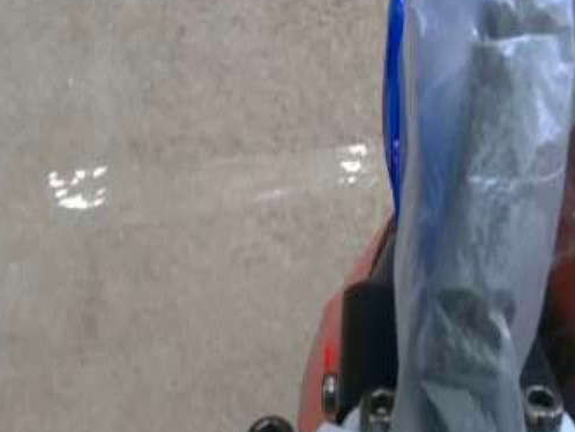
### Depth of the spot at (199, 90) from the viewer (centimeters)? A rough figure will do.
54

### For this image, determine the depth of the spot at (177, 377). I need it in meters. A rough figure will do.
0.44

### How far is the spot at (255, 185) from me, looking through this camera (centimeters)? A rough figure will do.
51

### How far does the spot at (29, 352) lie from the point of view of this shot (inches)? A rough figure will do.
17

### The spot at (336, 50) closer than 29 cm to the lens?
No

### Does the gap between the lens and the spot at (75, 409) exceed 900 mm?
No

